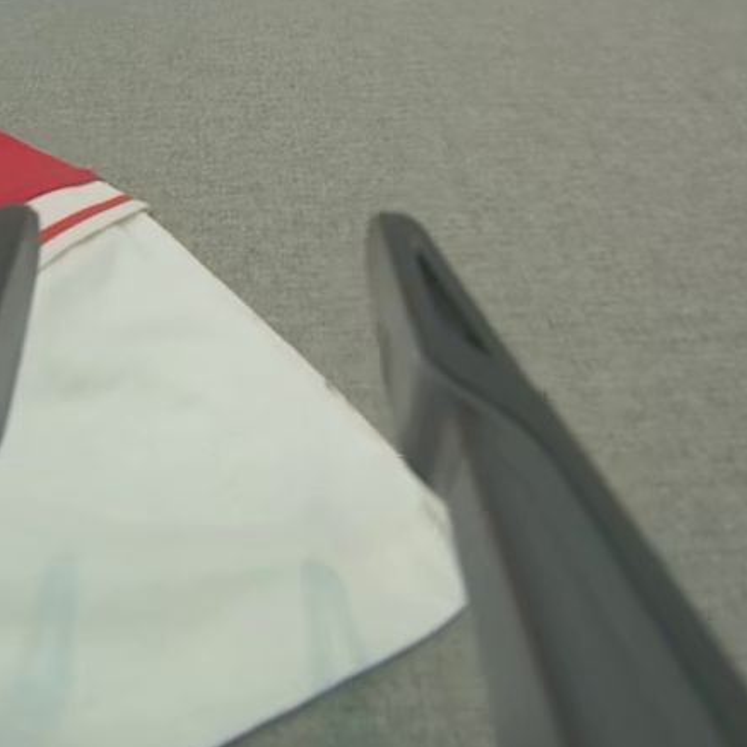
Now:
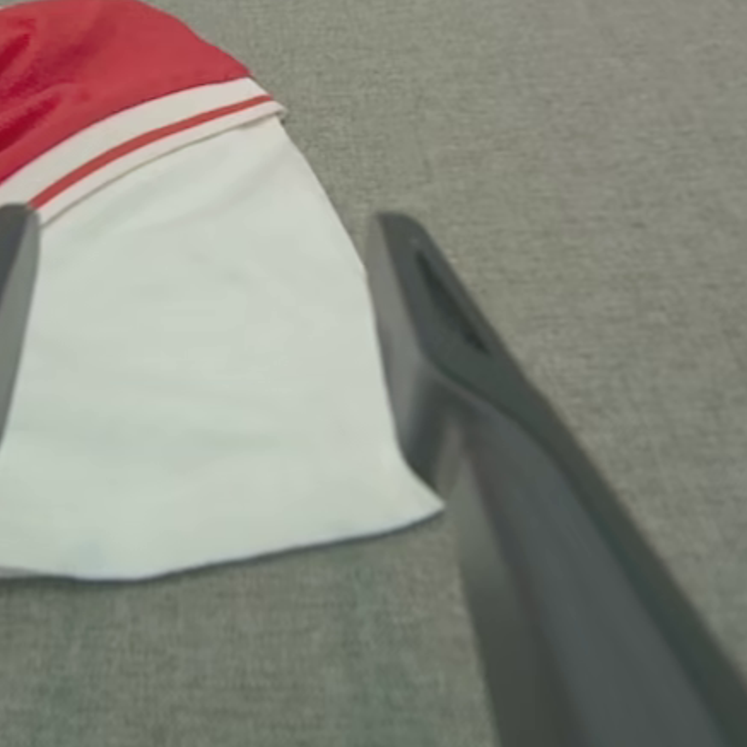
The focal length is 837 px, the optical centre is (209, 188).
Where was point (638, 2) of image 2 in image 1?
[497, 144]
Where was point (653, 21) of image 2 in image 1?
[509, 168]
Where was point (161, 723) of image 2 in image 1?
out of view
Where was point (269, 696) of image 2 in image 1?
out of view
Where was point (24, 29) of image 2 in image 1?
out of view
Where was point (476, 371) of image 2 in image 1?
on the gripper
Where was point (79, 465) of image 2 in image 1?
out of view
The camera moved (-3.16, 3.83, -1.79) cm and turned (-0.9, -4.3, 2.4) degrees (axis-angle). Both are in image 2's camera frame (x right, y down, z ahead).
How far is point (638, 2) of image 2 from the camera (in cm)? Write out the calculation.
Match in image 1: (497, 144)
Lens distortion: small
With the camera's turn undone = (497, 144) rotated by (0.9, 4.3, -2.4) degrees = (567, 116)
Shift in y = 116 - 2 = 114 px
Pixels from centre = 116 - 188 = -72 px
Depth = (focal length × move down - pixels from centre × move ahead) / shift = (837 × 3.83 - (-72) × (-1.79)) / 114 = (3205.71 - 128.88) / 114 = 3076.83 / 114 = 27.0 cm
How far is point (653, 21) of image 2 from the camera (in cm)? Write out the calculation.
Match in image 1: (509, 168)
Lens distortion: small
With the camera's turn undone = (509, 168) rotated by (0.9, 4.3, -2.4) degrees = (581, 140)
Shift in y = 140 - 21 = 119 px
Pixels from centre = 140 - 188 = -48 px
Depth = (focal length × move down - pixels from centre × move ahead) / shift = (837 × 3.83 - (-48) × (-1.79)) / 119 = (3205.71 - 85.92) / 119 = 3119.79 / 119 = 26.2 cm
